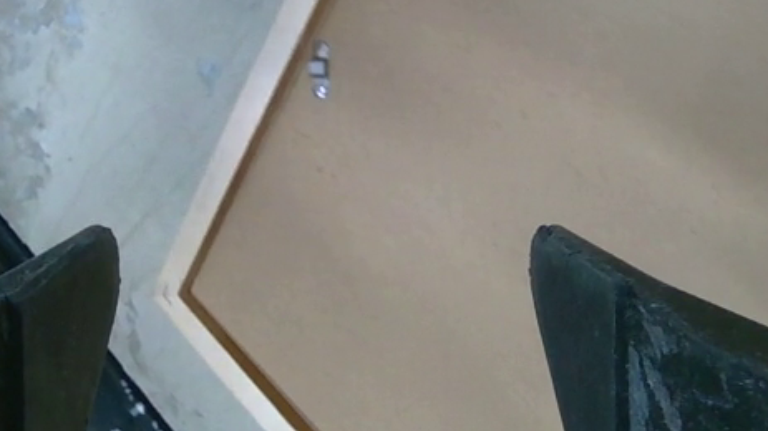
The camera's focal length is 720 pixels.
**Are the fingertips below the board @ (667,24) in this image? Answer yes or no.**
Yes

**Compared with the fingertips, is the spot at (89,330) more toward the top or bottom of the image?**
Bottom

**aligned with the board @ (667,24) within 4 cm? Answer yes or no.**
No

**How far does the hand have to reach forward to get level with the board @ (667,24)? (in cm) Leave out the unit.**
8.6

